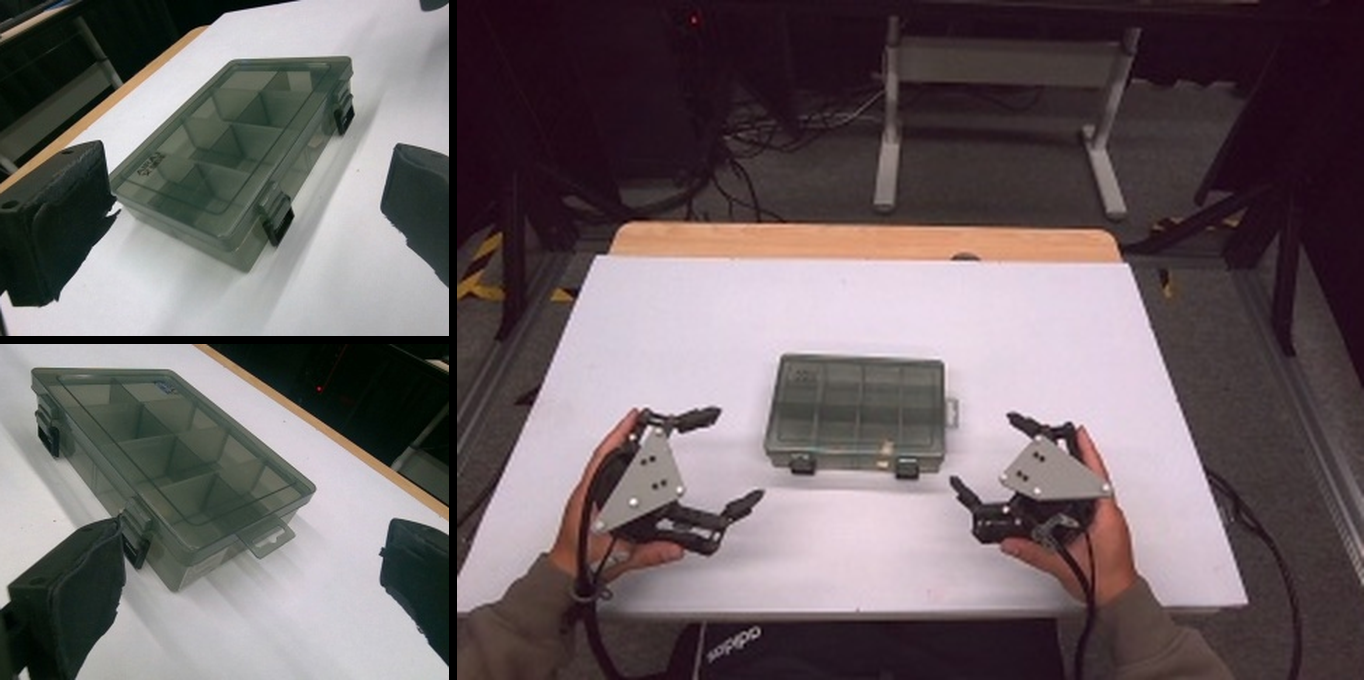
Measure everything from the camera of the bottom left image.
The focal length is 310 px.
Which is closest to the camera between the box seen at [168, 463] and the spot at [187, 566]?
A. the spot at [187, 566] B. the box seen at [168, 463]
A
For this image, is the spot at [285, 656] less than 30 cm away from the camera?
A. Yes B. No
A
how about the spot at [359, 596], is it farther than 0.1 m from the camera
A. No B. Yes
B
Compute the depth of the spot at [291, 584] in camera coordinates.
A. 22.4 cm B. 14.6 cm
A
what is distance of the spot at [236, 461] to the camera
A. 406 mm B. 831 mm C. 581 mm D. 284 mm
D
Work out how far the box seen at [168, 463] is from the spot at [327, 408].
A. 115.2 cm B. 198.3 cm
B
